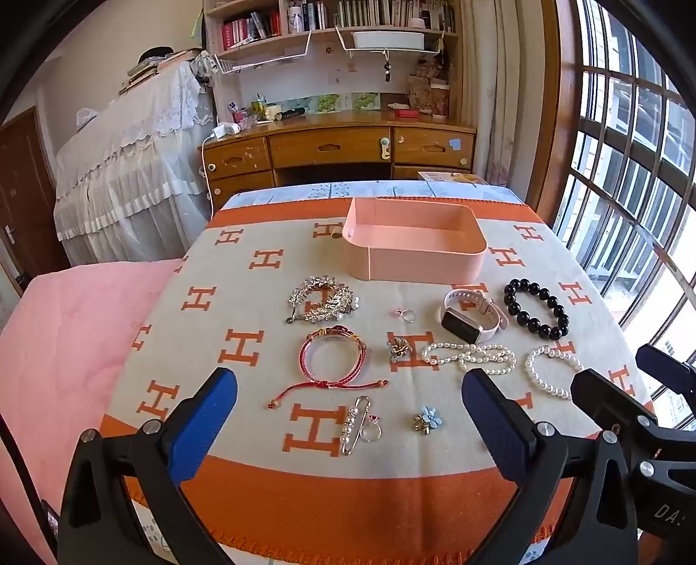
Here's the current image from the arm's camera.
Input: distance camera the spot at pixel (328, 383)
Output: 22.4 centimetres.
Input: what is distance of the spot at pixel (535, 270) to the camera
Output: 31.2 centimetres.
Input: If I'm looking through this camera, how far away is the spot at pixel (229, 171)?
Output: 100.2 centimetres.
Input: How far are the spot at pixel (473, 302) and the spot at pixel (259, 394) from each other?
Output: 24.3 centimetres.
